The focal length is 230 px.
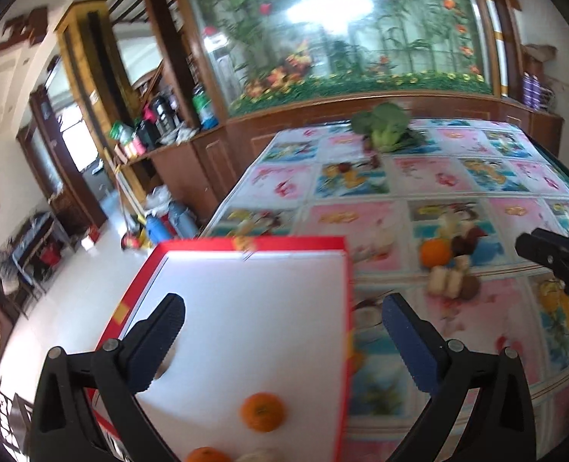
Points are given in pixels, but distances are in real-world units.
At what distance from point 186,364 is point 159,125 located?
1.72 metres

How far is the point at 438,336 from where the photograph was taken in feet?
0.22

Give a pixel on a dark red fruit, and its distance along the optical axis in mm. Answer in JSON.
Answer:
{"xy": [466, 241], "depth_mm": 199}

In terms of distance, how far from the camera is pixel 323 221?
0.32 m

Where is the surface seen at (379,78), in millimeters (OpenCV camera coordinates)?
(533, -846, 1023)

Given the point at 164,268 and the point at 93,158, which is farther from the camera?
the point at 93,158

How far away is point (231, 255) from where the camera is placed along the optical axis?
0.959ft

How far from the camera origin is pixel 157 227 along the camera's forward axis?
4.858ft

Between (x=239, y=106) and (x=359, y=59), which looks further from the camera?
(x=239, y=106)

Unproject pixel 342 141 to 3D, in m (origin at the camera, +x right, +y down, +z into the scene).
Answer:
(0.138, -0.214, 0.520)

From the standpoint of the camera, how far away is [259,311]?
22.4cm

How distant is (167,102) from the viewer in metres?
1.40

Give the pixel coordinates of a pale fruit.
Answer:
[258, 461]

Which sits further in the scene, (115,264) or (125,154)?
(115,264)

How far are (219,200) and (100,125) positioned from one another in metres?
1.30

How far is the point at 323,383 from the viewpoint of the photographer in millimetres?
156

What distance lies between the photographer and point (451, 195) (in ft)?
0.93

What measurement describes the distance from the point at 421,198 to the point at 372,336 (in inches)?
8.67

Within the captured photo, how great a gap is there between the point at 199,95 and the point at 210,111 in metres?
0.13
